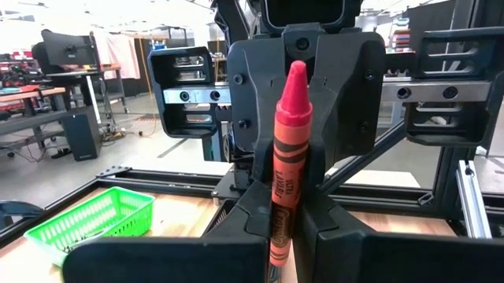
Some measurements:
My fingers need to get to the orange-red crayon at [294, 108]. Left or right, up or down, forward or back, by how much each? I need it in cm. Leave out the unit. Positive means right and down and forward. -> [0.0, -4.2, -3.5]
